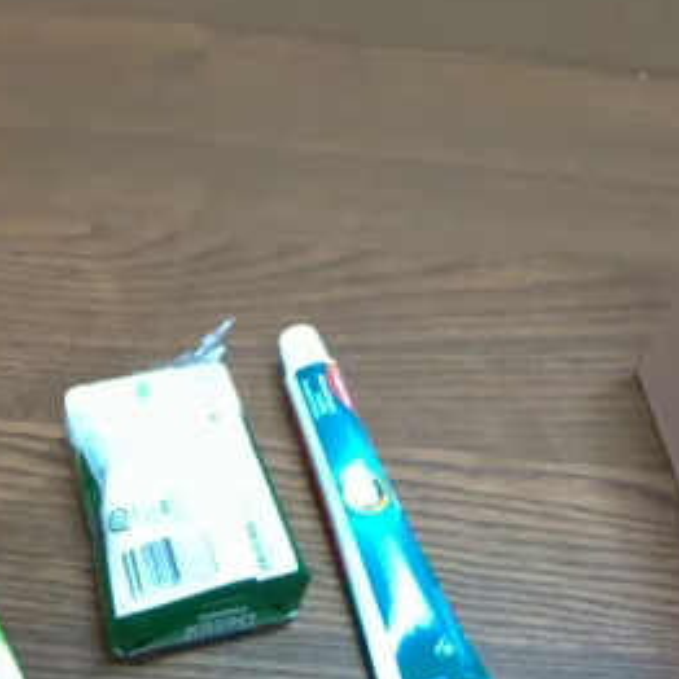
Measured end to end, the green packet is approximately 8.6 cm.
Measured across, the green packet comes to 5.5 cm.
In the real scene, the green packet seen at (203, 574) and the toothpaste tube seen at (377, 529) are separated by 5.9 cm, point to point.
The distance from the camera to the toothpaste tube seen at (377, 529) is 26.0 cm.
